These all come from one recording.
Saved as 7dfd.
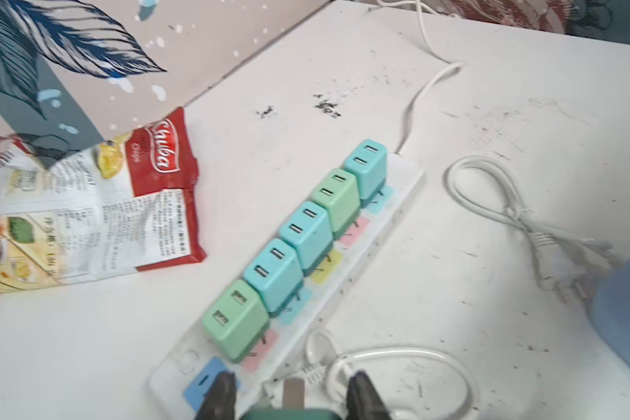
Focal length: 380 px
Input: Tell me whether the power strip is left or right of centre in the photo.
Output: Left
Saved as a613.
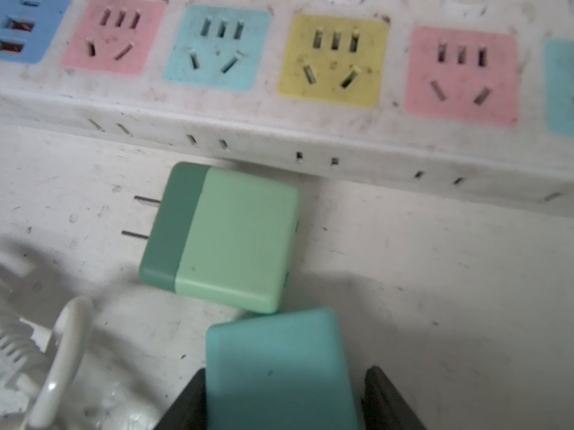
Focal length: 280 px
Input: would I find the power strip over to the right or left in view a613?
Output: Right
